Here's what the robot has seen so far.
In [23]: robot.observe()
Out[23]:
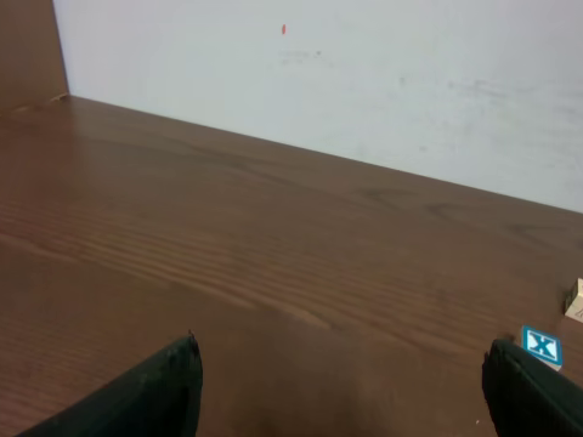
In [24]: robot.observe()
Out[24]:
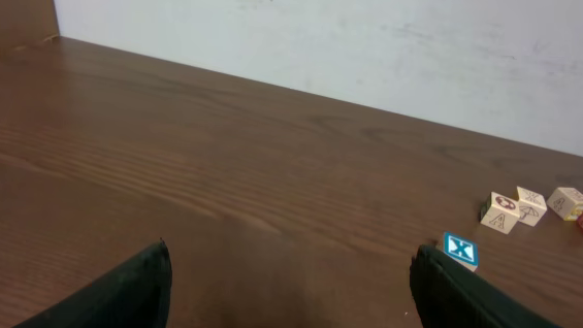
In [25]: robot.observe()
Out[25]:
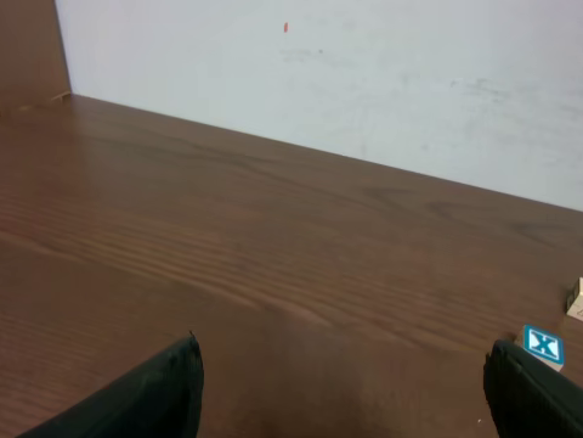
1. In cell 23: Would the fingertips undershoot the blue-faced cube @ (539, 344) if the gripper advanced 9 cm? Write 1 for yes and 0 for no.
1
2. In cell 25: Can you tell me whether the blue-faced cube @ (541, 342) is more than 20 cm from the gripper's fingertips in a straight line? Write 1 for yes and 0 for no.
1
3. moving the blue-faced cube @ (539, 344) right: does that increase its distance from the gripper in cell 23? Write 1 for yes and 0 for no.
1
